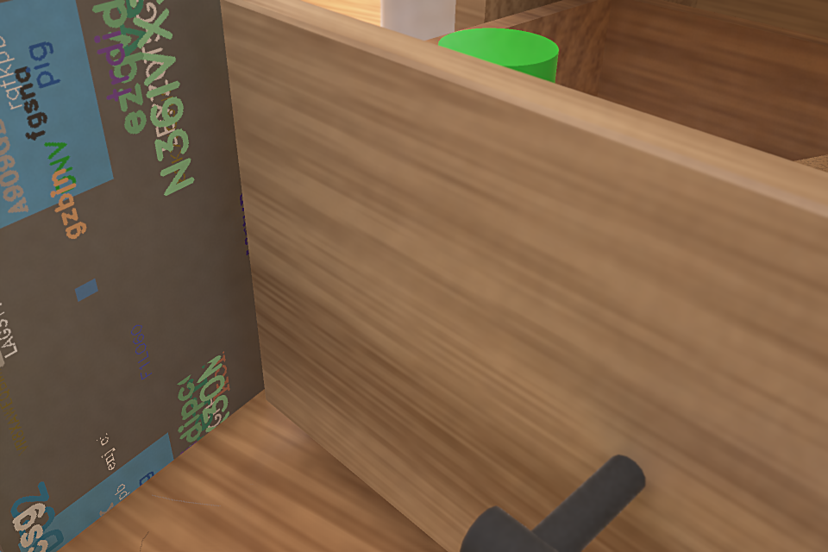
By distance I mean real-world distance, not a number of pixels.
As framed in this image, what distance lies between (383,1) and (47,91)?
300 mm

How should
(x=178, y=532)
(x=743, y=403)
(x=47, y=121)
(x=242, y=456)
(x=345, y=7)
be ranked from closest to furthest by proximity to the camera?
(x=743, y=403) → (x=47, y=121) → (x=178, y=532) → (x=242, y=456) → (x=345, y=7)

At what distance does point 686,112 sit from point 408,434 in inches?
6.32

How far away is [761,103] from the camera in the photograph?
0.26m

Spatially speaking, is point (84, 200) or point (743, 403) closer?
point (743, 403)

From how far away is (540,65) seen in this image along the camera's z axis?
0.619 feet

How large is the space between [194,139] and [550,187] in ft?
0.38

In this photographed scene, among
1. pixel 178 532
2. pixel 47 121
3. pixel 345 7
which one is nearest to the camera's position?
pixel 47 121

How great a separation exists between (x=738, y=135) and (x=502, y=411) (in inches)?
6.19

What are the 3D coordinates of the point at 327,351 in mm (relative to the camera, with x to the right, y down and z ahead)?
(-23, 20, 214)

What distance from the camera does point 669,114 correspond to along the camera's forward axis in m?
0.29

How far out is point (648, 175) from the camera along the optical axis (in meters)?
0.12

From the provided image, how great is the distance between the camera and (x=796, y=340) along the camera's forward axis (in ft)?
0.37

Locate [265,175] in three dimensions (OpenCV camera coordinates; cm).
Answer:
(-3.8, -2.6, 20.2)

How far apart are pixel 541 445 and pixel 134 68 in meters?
0.13

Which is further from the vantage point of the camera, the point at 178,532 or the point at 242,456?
the point at 242,456

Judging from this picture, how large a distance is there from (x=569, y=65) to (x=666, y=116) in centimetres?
4.0

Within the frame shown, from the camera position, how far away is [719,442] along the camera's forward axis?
0.13 metres

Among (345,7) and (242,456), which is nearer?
(242,456)

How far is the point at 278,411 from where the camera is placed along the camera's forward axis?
273 mm

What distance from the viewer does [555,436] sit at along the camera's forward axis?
159 mm

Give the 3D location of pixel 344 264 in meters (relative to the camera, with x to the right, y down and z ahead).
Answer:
(-0.017, -0.003, 0.191)

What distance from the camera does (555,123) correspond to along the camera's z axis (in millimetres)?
129
